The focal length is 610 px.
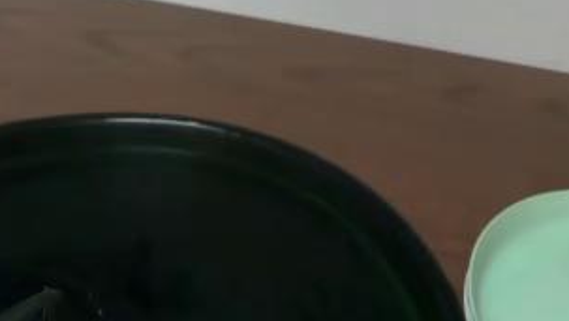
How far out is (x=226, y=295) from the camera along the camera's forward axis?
1.058ft

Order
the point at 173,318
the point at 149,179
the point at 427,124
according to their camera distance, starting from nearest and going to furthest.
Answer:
the point at 173,318
the point at 149,179
the point at 427,124

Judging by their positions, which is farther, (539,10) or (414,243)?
(539,10)

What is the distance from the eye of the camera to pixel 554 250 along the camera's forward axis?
0.323m

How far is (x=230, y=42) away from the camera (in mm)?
571

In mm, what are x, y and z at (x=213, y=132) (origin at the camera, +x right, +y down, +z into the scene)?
(-45, -19, 408)

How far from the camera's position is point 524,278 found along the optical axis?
31.0 cm

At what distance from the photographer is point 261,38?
0.583m

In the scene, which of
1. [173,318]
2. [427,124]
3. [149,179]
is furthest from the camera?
[427,124]

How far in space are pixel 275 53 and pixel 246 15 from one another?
8.6 cm

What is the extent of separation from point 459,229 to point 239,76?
0.238 metres

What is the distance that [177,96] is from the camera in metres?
0.486

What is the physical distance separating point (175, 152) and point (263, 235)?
3.54 inches

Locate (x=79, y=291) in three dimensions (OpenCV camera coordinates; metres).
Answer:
(-0.100, 0.065, 0.323)

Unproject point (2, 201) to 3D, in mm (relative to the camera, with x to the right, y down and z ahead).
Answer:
(-160, 23, 376)

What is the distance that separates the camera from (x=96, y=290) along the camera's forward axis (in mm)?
325

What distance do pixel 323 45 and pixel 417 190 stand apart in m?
0.223

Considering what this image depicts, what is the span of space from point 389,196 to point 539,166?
0.403ft

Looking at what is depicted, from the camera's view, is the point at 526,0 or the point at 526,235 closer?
the point at 526,235

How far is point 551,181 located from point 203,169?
238mm

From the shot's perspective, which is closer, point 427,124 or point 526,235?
point 526,235

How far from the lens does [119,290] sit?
325 millimetres

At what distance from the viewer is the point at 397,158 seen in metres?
0.429
